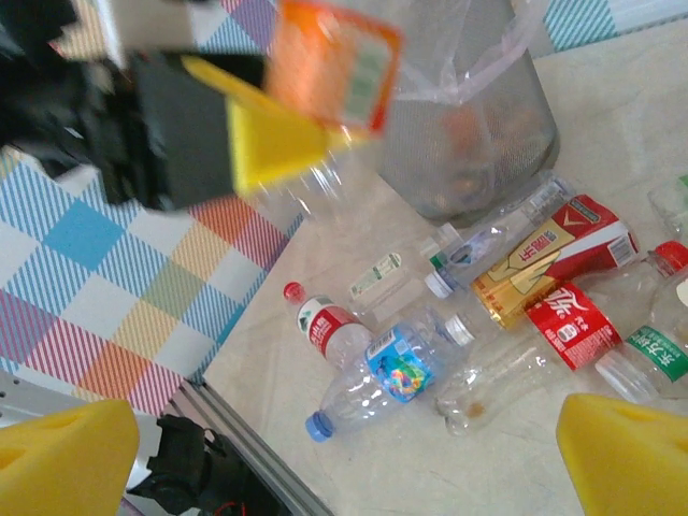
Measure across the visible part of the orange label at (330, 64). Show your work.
True size ~ 5.0 cm
Endpoints: (272, 51), (394, 79)
Apparent size = sqrt((394 - 272)**2 + (79 - 51)**2) = 125 px
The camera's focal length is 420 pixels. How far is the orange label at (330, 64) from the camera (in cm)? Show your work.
Depth = focal length * true size / apparent size = 420 * 5.0 / 125 = 16.8 cm
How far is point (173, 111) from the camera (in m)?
0.157
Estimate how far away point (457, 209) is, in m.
0.529
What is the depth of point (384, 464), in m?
0.438
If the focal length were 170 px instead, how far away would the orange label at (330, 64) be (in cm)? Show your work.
Depth = focal length * true size / apparent size = 170 * 5.0 / 125 = 6.8 cm
